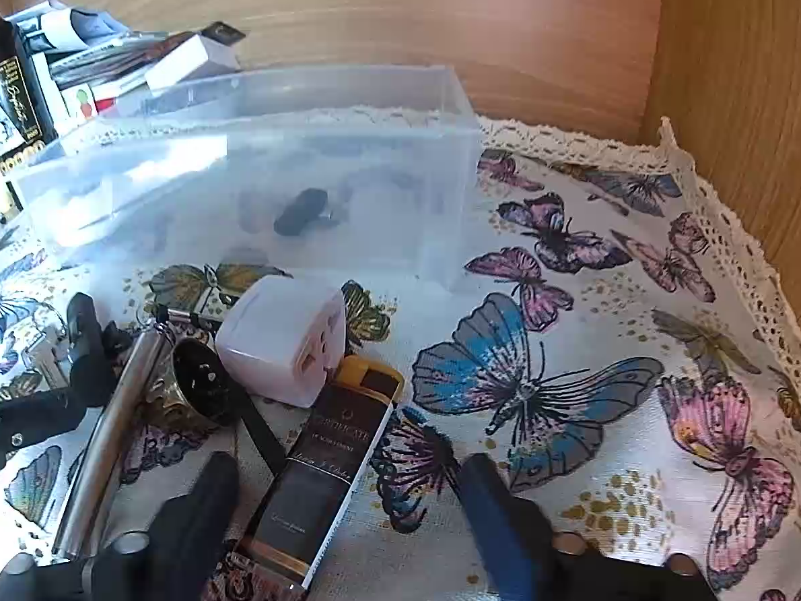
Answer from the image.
the white cube adapter at x=285, y=347 span across: 4.1 cm
the white cube adapter at x=285, y=347 camera distance: 11.6 cm
sensor-to-long metal tube at x=110, y=424 distance: 12.5 cm
